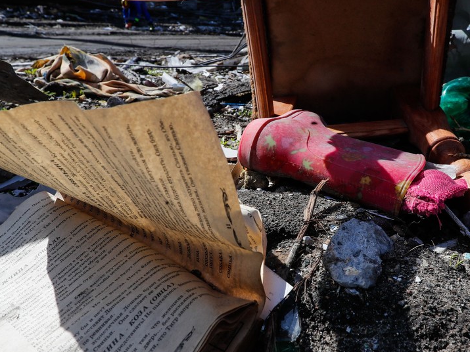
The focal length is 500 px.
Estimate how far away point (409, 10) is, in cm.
57.0
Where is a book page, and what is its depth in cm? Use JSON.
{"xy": [133, 174], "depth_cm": 29.2}
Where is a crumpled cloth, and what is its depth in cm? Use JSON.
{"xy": [93, 75], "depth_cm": 93.5}
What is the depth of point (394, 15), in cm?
57.4
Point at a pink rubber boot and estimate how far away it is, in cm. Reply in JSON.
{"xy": [344, 164], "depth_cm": 44.6}
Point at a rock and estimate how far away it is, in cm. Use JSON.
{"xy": [356, 253], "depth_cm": 34.8}
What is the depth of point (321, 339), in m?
0.314
